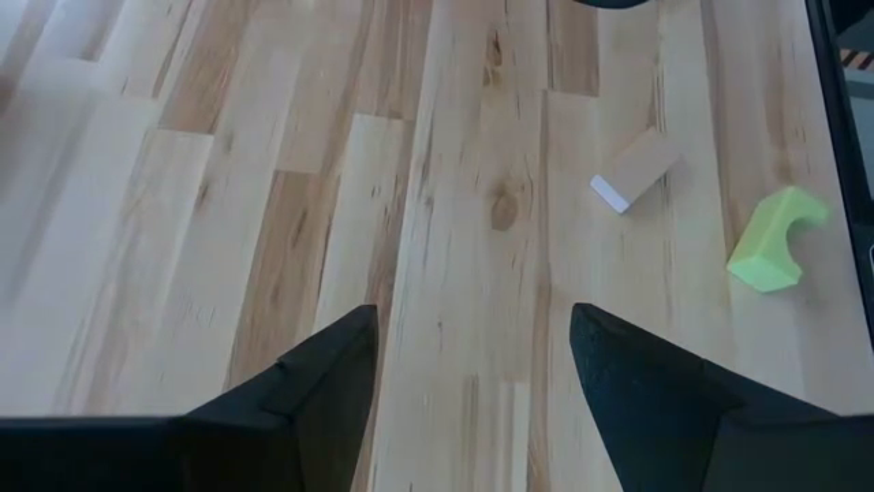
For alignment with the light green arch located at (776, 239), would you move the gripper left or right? right
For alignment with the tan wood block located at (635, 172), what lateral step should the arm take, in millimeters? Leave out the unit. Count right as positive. 122
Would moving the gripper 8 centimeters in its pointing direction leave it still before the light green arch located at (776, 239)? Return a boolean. true
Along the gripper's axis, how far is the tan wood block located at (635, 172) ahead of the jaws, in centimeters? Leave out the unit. 20.3
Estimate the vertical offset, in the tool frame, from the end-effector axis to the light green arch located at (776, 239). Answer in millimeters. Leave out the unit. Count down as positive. 32
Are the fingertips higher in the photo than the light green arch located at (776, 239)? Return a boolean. false
